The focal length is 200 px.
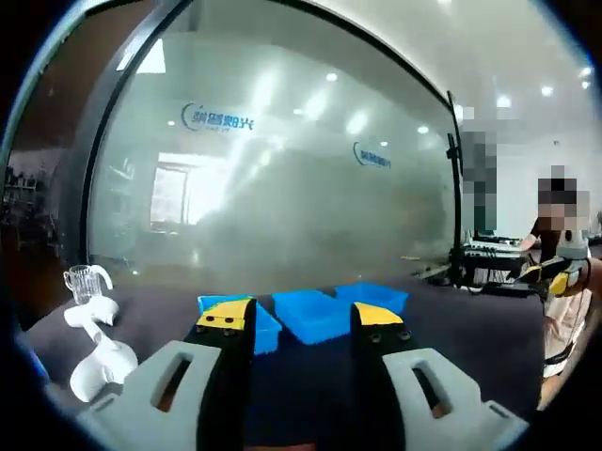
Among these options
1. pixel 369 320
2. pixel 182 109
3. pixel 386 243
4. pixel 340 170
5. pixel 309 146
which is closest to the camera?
pixel 369 320

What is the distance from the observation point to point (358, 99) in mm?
806

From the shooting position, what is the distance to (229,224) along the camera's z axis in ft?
1.776

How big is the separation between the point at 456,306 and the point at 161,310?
29.29 inches

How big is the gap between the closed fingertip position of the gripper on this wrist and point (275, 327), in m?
0.199

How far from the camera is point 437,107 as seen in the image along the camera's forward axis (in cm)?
133.7

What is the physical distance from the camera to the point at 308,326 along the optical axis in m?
0.297

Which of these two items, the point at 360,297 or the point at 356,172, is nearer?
the point at 360,297

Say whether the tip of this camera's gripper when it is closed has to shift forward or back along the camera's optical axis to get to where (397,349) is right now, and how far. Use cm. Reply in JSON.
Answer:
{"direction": "back", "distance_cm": 6.4}

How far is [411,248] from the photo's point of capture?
953mm

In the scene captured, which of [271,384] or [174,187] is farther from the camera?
[174,187]

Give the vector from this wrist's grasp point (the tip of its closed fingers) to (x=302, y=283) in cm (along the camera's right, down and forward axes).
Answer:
(-1.2, 17.3, 52.1)

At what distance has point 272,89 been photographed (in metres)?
0.604

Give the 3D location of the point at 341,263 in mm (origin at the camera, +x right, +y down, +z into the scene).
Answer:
(131, 175, 725)

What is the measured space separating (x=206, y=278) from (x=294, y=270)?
28.2 cm

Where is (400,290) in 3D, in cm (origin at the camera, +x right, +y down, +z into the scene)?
(32.6, 25.8, 60.7)

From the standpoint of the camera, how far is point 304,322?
300 mm

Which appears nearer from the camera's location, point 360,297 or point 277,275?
point 360,297

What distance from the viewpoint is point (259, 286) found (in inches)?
22.73

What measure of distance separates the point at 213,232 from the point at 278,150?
0.326 meters

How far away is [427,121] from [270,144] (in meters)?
1.248

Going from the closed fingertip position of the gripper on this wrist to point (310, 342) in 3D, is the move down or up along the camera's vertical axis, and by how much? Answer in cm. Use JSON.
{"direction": "down", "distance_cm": 17.0}

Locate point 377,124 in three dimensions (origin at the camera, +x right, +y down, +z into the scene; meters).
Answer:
(0.346, -0.451, 0.856)

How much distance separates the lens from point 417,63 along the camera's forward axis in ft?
3.650

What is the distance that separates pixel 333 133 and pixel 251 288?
24.69 inches

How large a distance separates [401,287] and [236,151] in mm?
729

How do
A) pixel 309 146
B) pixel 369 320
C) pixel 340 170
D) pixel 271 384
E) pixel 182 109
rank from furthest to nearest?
pixel 340 170, pixel 309 146, pixel 182 109, pixel 271 384, pixel 369 320
